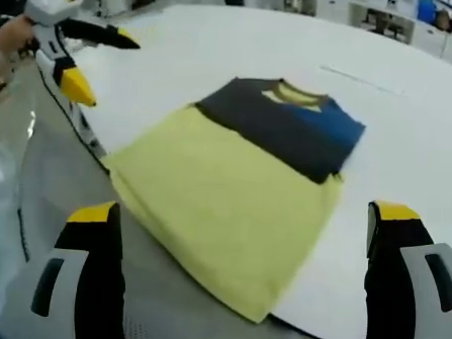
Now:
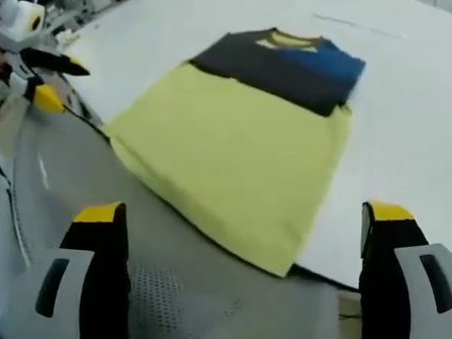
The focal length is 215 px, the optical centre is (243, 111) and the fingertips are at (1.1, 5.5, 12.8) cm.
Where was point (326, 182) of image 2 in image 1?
[309, 246]
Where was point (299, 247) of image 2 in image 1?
[275, 300]
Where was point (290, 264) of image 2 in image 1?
[266, 313]
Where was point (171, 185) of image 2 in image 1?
[165, 229]
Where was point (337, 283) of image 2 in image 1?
[305, 333]
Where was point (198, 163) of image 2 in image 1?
[193, 212]
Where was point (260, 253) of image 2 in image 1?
[239, 299]
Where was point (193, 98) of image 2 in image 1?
[195, 146]
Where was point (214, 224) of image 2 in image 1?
[201, 268]
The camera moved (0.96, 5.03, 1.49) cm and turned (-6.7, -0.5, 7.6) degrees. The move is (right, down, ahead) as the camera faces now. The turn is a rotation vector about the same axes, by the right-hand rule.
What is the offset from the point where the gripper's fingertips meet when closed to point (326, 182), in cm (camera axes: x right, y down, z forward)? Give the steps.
Match in image 1: (309, 246)
Lens distortion: too large to triangulate
Depth ≈ 22.2 cm
Right of the camera ≈ 9.5 cm
Down from the camera ≈ 8.1 cm
Offset = (right, down, depth) - fingertips = (9.5, 8.1, 22.2) - (1.1, 5.5, 12.8) = (8.4, 2.6, 9.4) cm
Between the fingers? no
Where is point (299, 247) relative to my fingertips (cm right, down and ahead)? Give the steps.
Match in image 1: (275, 300)
Lens distortion: too large to triangulate
Depth ≈ 17.5 cm
Right of the camera ≈ 5.5 cm
Down from the camera ≈ 13.4 cm
Offset = (right, down, depth) - fingertips = (5.5, 13.4, 17.5) - (1.1, 5.5, 12.8) = (4.4, 7.9, 4.7) cm
Between the fingers? no
